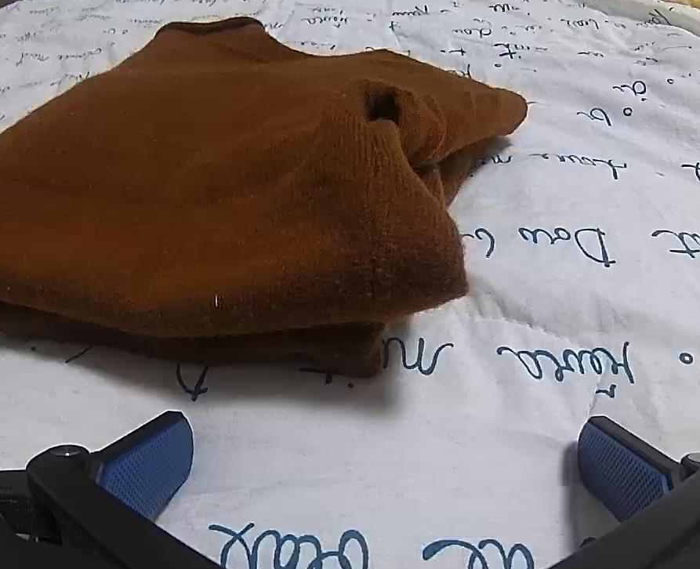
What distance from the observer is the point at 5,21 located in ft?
1.778

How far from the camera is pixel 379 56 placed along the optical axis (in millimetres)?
308

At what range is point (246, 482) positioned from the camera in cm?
13.2

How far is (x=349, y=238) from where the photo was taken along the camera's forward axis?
0.130 metres

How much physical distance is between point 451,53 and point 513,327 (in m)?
0.297

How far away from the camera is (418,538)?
11.9 centimetres

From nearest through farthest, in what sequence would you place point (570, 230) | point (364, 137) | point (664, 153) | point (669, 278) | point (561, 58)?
point (364, 137) < point (669, 278) < point (570, 230) < point (664, 153) < point (561, 58)

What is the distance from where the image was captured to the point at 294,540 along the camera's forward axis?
11.9 cm

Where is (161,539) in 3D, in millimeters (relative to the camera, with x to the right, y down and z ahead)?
(-24, 32, 66)

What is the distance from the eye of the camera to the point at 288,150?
179 mm

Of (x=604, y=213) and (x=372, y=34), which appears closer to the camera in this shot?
(x=604, y=213)

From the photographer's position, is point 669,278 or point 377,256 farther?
point 669,278

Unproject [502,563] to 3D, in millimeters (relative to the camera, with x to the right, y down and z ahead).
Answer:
(32, 61, 113)

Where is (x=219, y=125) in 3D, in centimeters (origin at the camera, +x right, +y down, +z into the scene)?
(-5.1, -6.1, 21.5)

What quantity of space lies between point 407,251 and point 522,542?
0.070 meters

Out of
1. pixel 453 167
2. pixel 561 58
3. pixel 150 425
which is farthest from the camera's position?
pixel 561 58

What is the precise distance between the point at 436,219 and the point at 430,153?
0.055 metres

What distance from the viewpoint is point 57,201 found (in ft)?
0.570

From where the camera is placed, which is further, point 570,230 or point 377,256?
point 570,230

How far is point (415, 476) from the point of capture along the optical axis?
132mm

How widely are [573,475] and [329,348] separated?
70mm

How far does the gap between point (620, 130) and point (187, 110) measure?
0.222m

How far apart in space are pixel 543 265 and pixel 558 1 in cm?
53.4
